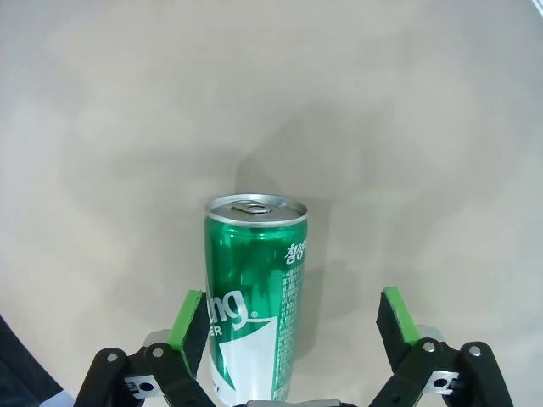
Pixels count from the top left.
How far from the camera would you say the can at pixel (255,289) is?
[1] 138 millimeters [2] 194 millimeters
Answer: [1] 138 millimeters
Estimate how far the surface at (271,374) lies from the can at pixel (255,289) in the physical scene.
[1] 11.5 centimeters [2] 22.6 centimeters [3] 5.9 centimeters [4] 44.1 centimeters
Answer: [3] 5.9 centimeters
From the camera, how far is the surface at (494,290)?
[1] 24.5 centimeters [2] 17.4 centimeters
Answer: [2] 17.4 centimeters
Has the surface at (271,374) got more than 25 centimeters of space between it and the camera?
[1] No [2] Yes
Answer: [1] No
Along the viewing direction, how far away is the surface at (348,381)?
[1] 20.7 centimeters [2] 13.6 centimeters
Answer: [1] 20.7 centimeters
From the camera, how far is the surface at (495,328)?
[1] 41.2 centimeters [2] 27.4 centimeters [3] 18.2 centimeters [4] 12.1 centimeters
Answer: [3] 18.2 centimeters
